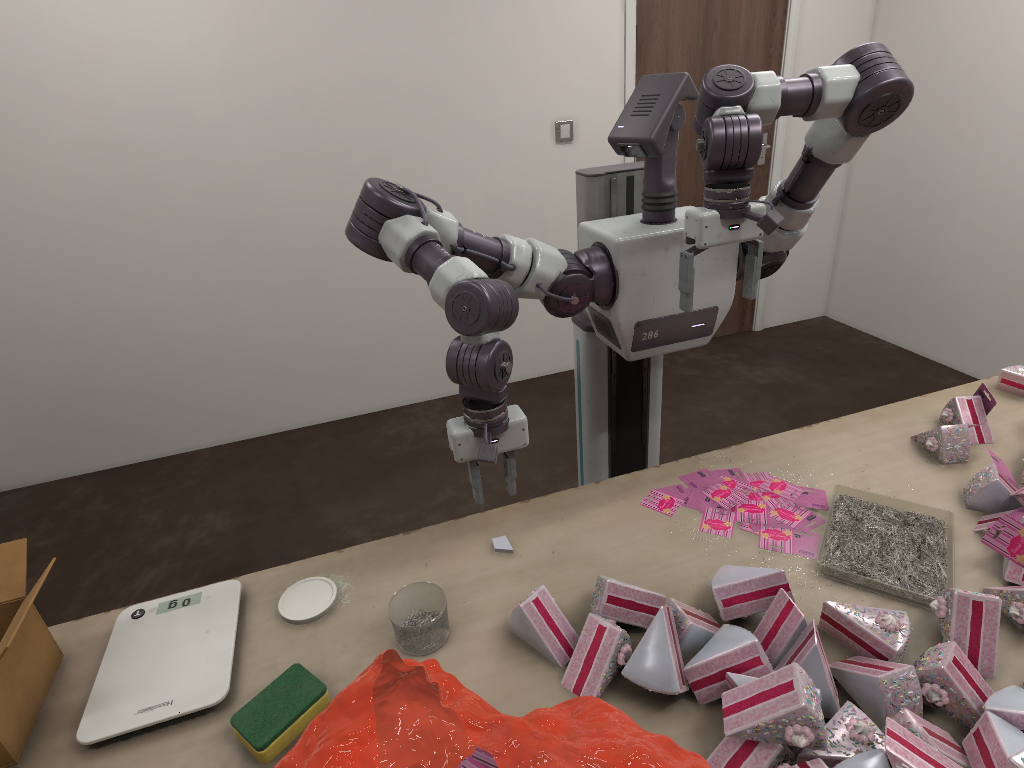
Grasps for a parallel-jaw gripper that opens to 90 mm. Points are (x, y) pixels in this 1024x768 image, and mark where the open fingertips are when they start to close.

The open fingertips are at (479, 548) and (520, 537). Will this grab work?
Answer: Yes

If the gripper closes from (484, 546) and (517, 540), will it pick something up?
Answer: Yes

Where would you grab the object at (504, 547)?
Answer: [[483, 555], [520, 538]]

